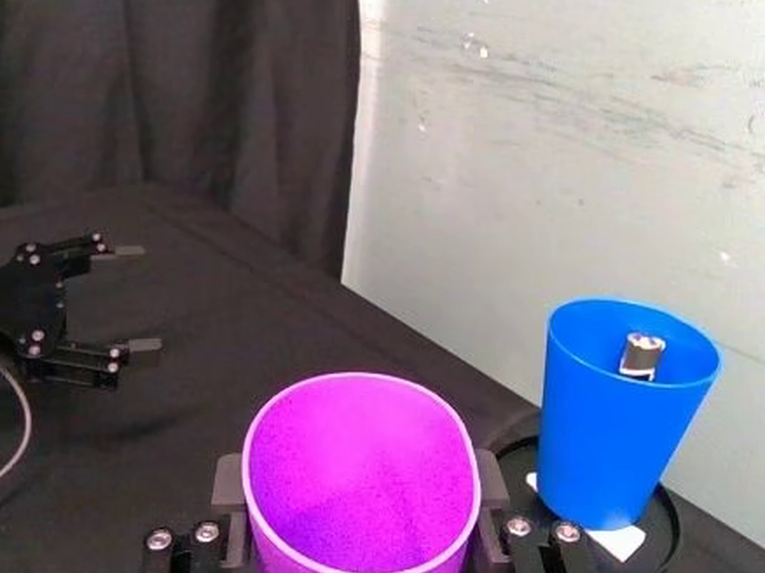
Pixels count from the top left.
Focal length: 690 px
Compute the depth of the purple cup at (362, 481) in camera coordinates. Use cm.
Depth: 17.1 centimetres.
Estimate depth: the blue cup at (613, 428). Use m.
Depth: 0.254 metres.
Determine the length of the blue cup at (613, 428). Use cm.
About 9.2 centimetres, I think.
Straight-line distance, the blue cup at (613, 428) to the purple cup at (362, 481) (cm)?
Approximately 13.0 centimetres.
